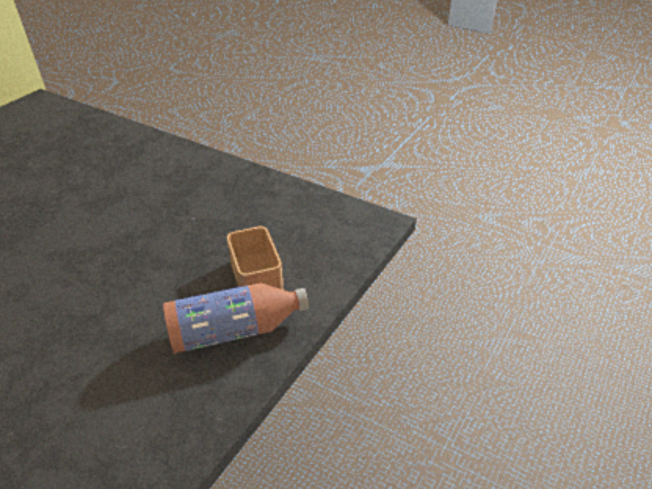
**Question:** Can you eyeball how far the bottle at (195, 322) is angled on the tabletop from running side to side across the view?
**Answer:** 17°

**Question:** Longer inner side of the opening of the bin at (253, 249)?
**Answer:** 10 cm

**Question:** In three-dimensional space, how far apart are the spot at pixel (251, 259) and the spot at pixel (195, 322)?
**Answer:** 20 cm

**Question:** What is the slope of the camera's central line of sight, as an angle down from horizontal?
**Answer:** 40°

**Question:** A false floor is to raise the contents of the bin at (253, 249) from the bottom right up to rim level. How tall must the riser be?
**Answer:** 5 cm

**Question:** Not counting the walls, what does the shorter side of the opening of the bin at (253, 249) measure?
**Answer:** 6 cm

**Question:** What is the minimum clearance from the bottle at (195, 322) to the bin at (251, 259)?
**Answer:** 2 cm

